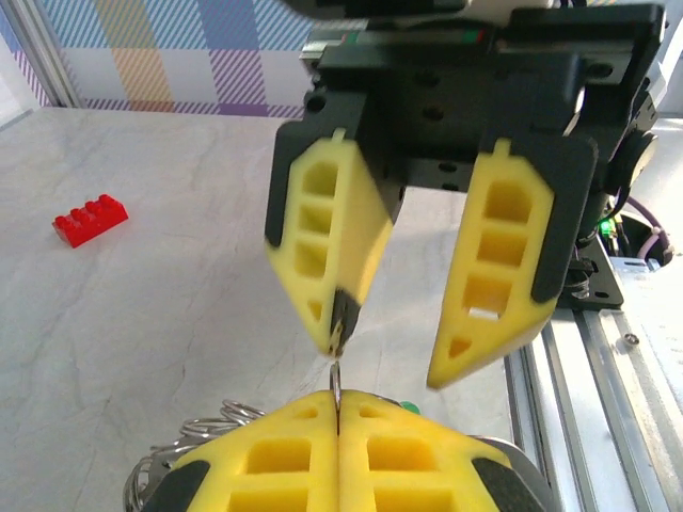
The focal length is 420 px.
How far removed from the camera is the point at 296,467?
72 mm

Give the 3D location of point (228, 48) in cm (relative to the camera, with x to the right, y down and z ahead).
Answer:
(-17.0, -33.4, 66.6)

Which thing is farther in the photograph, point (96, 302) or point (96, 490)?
point (96, 302)

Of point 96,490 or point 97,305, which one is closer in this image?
point 96,490

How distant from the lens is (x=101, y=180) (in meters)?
0.521

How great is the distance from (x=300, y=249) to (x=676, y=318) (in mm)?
360

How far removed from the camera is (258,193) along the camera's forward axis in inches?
19.21

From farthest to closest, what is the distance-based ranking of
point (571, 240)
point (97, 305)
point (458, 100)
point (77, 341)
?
point (97, 305), point (77, 341), point (458, 100), point (571, 240)

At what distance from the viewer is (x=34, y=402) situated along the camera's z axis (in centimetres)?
29.7

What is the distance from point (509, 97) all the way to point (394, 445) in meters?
0.083

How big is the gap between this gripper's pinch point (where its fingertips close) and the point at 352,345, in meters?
0.237

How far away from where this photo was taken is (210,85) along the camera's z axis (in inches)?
28.09

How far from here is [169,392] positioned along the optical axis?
30.1 centimetres

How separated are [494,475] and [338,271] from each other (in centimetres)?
6.9

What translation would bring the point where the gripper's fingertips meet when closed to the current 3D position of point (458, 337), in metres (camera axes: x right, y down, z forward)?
(0.030, -0.015, 0.013)

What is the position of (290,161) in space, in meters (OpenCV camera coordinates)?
(-0.013, -0.028, 0.124)

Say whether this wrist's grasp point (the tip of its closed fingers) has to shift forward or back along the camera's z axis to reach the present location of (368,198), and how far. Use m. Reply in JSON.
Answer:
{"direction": "forward", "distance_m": 0.039}

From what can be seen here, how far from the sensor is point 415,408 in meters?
0.285

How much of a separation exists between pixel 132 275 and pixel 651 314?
454mm

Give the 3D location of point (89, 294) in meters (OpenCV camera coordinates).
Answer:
(-0.222, 0.034, 0.375)

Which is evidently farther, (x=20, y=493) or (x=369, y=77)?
(x=20, y=493)

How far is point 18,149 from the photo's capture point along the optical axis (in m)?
0.591

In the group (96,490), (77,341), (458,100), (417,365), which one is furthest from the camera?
(77,341)

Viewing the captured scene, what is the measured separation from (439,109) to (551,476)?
0.790ft

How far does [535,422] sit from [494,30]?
25.8 cm

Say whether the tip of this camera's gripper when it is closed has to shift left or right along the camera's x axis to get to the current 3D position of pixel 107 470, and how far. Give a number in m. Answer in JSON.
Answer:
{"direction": "left", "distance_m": 0.145}

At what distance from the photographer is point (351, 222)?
0.400 ft
